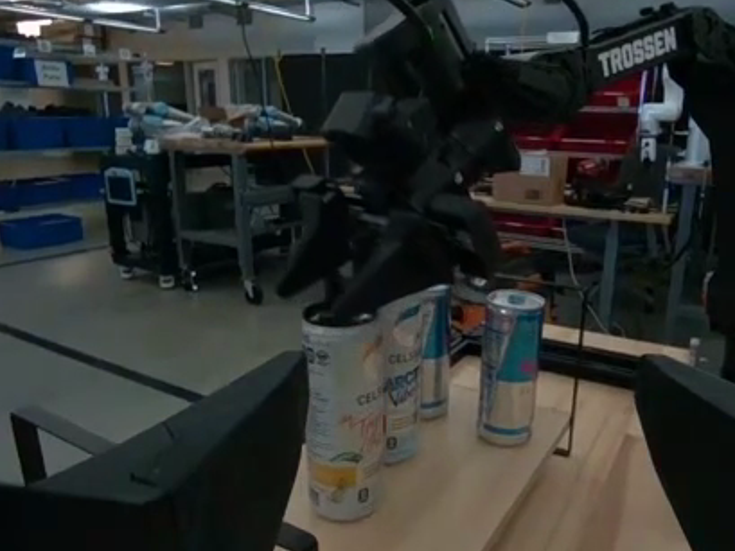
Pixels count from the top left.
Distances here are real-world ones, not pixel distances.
**How distant is the spot at (27, 264) from the spot at (502, 293)? Roughly is fine. Tell me briefly.**
Somewhere around 4.94 m.

**The spot at (502, 293) — depth? Roughly is fine. Tell me briefly.**
The camera is 0.52 m from the spot at (502, 293).

**From this vantage point, how far off is the spot at (27, 264)? Roughly is fine. Tell me briefly.**
Roughly 4.68 m from the viewpoint.

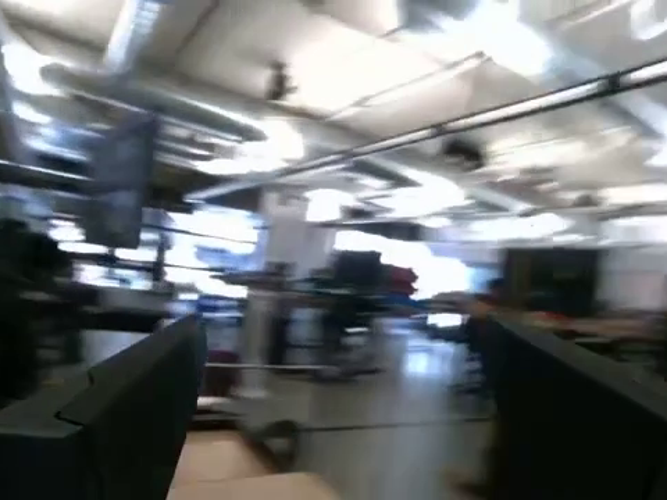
**How distant is the spot at (213, 215) from the spot at (391, 220)? Roughly is fine. Tell me briefly.**
Somewhere around 1.92 m.

**The spot at (341, 336) — depth? Roughly is fine. Tell me briefly.**
The camera is 4.76 m from the spot at (341, 336).

**From this vantage point, how far off is the spot at (163, 52)? Roughly is fine. Tell me briefly.**
Roughly 3.80 m from the viewpoint.

